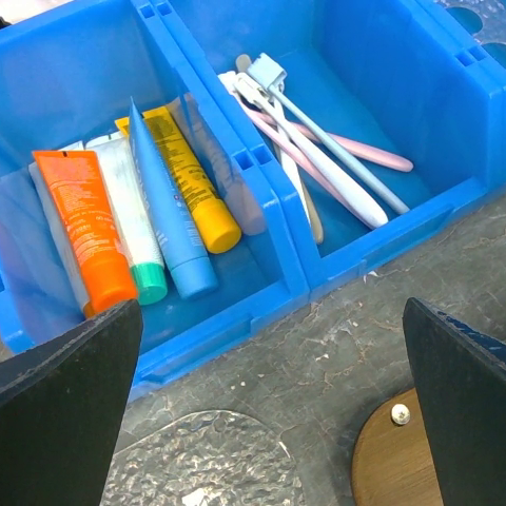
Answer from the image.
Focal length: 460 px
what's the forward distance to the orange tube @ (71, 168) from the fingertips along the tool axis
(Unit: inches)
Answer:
7.2 inches
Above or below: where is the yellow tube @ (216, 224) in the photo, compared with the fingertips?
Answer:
above
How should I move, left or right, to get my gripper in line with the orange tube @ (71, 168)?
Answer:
left
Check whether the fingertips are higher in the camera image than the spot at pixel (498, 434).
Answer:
yes
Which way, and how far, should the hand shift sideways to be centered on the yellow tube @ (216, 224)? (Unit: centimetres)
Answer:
4.1 centimetres left
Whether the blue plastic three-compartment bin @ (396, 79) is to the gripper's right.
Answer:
yes
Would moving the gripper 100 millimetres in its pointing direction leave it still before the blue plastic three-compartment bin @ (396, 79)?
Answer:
yes
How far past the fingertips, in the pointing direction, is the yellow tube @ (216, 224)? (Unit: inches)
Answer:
5.6 inches
